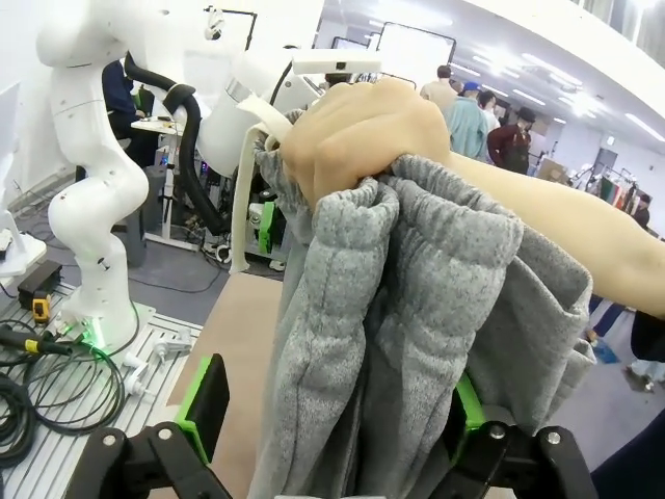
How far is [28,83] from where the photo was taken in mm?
2012

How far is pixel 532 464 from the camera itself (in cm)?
8.1

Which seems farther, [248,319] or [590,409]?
[590,409]

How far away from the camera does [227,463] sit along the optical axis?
47.3cm

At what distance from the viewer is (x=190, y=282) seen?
87.73 inches

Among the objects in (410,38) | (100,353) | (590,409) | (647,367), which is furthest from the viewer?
(410,38)

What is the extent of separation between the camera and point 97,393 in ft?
2.08

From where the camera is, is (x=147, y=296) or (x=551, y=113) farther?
(x=551, y=113)

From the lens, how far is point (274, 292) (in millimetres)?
876

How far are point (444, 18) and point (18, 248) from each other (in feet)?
16.65

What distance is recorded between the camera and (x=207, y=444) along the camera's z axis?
0.341ft

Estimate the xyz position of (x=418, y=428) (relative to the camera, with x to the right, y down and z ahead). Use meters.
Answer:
(0.024, 0.047, 0.095)

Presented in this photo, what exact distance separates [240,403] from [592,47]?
4.51 metres

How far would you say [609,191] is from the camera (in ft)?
11.96

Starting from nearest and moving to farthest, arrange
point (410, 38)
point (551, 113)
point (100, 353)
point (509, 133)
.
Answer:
1. point (100, 353)
2. point (509, 133)
3. point (410, 38)
4. point (551, 113)

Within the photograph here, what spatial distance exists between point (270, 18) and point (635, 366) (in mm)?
4757

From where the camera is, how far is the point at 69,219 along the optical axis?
541 mm

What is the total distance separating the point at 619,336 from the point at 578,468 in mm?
4174

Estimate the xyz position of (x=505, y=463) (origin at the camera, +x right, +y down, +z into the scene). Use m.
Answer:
(0.047, 0.055, 0.084)

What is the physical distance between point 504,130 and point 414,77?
51.80 inches

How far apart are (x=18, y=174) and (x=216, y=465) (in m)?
3.05

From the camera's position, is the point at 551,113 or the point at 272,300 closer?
the point at 272,300

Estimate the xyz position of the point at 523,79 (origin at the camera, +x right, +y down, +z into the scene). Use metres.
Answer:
(3.036, -2.844, 4.970)
